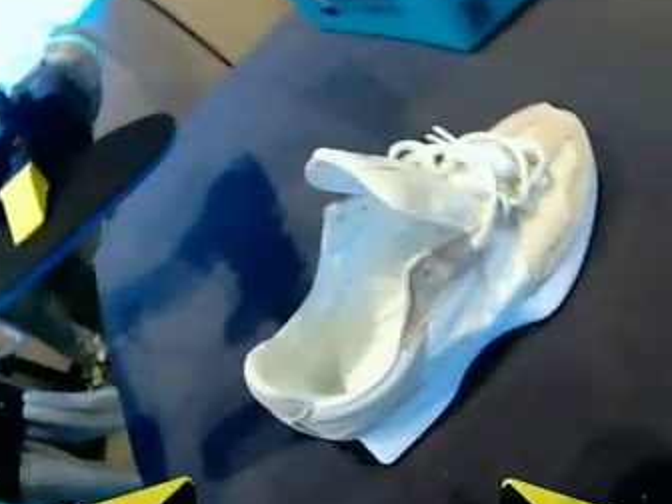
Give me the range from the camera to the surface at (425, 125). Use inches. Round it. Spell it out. Sixteen inches.
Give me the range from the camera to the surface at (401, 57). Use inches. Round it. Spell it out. Twenty inches.
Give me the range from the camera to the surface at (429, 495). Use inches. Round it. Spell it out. Ten inches.
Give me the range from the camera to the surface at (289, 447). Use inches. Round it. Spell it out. Thirteen inches.
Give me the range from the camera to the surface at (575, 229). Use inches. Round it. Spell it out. Nine inches.
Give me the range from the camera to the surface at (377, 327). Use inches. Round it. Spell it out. Eleven inches.
